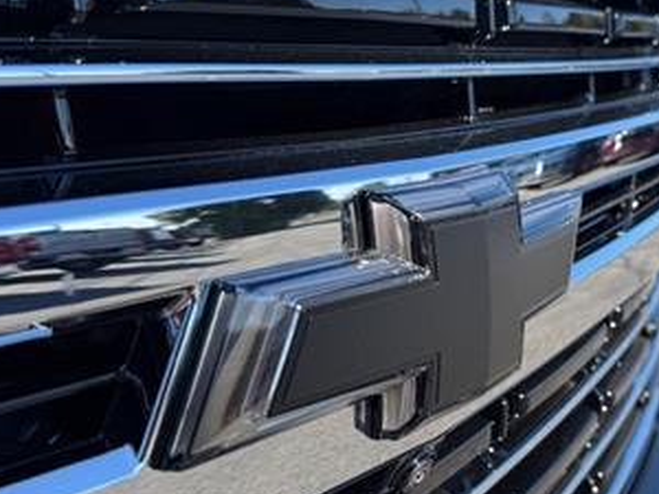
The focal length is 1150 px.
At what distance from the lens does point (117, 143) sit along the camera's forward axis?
0.87 metres

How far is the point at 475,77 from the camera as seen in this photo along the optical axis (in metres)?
1.20

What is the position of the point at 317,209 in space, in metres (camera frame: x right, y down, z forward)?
(-0.01, -0.03, 0.88)

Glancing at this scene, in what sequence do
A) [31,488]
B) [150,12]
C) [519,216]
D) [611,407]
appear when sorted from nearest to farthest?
1. [31,488]
2. [150,12]
3. [519,216]
4. [611,407]

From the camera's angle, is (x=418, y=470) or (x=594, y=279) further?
(x=594, y=279)

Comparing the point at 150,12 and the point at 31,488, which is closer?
the point at 31,488

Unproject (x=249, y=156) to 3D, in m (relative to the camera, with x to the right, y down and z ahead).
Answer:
(-0.06, -0.07, 0.91)

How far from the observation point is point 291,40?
1.01 metres

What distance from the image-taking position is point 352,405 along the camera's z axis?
903 millimetres

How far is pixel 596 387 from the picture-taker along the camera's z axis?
1626mm

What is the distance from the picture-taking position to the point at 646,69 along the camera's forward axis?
1.87 metres

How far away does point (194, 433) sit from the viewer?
2.59 ft

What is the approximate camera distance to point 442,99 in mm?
1224

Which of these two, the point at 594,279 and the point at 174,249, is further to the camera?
the point at 594,279

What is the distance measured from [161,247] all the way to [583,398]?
912 mm

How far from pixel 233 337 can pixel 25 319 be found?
142mm

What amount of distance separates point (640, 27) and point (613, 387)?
57 cm

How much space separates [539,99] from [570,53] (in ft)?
0.28

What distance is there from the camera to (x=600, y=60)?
5.22 ft

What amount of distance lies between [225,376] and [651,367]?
1368 millimetres

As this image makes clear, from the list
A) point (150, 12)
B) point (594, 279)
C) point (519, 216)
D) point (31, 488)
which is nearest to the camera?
point (31, 488)

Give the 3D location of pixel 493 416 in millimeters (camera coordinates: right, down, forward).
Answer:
(179, 186, 1246)

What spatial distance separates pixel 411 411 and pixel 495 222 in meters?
0.18
